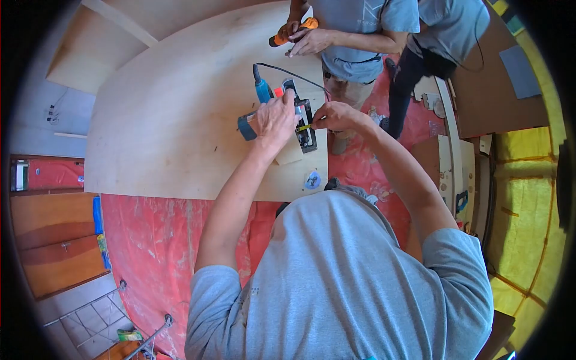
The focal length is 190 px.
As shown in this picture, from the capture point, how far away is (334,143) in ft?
4.801

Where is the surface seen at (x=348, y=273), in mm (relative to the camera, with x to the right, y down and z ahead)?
(84, 125, 235)

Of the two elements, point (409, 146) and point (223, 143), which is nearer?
point (223, 143)

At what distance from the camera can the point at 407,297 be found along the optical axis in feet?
0.539

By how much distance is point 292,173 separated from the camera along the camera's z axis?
0.725 m

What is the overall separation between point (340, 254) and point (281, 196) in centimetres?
47.3

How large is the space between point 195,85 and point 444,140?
1.671m

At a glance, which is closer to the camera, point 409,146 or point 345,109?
point 345,109

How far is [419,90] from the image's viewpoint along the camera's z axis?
1.335 metres

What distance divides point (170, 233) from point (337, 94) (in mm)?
2084

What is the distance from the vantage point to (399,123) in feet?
3.948

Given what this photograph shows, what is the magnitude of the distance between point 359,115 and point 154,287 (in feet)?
9.788

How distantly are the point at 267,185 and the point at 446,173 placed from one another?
1.260m

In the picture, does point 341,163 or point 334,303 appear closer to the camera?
point 334,303

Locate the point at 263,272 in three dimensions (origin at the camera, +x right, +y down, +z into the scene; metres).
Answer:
(-0.042, 0.141, 0.278)

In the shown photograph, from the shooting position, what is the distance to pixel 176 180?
81.1cm

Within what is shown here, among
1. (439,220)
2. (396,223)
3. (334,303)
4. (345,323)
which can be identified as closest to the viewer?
(345,323)

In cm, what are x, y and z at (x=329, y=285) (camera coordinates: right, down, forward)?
(5.6, 13.8, 22.7)

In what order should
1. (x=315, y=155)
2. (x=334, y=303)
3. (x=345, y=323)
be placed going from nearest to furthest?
(x=345, y=323)
(x=334, y=303)
(x=315, y=155)

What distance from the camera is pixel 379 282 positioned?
0.200 metres

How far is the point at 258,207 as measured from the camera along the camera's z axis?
160.5cm

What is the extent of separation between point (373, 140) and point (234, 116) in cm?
62.6

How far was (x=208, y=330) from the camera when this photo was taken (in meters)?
0.188
